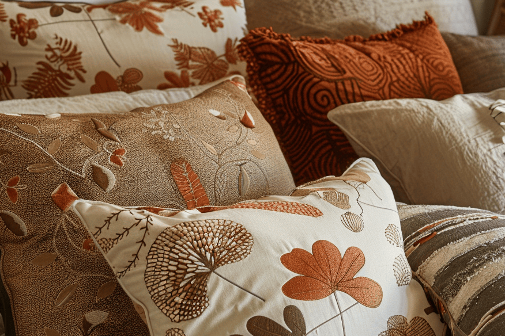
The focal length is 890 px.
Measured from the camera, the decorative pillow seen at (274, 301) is 113.9 centimetres away.
